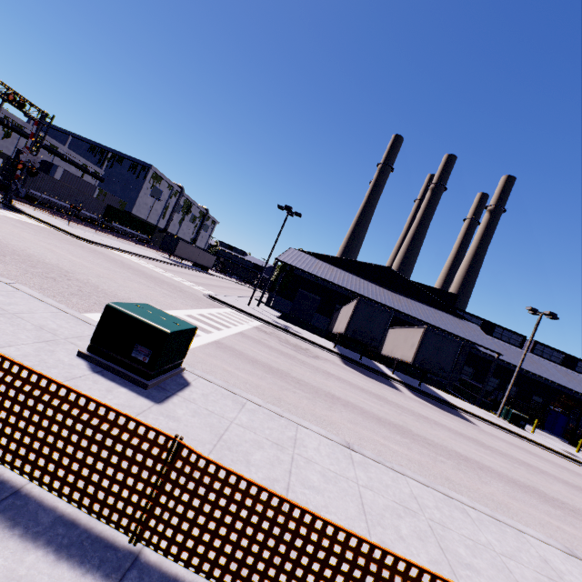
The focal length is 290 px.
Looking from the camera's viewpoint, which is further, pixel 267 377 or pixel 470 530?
pixel 267 377

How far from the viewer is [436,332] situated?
19.9 metres

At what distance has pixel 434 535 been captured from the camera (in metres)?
4.66

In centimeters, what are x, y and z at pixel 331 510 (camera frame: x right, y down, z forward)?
(58, 316, 418)

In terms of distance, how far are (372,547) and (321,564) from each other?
1.48 feet

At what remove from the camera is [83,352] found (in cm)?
536

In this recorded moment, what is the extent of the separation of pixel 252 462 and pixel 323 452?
186 cm

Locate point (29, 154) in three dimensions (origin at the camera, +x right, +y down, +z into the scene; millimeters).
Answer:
(-22587, -11824, 25141)

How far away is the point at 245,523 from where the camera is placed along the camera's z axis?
2.52 meters

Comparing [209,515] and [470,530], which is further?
[470,530]

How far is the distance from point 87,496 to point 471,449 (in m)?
13.9

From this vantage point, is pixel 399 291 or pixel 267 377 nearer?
pixel 267 377

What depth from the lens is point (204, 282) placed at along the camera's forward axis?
35188 mm

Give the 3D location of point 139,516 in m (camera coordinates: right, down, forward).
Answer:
(-1.36, 2.03, 2.61)

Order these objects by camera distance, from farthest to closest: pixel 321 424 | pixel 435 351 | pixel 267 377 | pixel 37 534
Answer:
pixel 435 351, pixel 267 377, pixel 321 424, pixel 37 534

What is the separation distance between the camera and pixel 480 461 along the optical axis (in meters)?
10.8

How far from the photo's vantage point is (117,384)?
198 inches

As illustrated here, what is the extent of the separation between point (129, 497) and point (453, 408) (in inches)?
911

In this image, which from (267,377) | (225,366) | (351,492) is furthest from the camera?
(267,377)

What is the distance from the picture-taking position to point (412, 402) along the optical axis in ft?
54.2

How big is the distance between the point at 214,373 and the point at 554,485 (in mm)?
14696

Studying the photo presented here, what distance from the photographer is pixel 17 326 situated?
216 inches

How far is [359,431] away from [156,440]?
723 centimetres
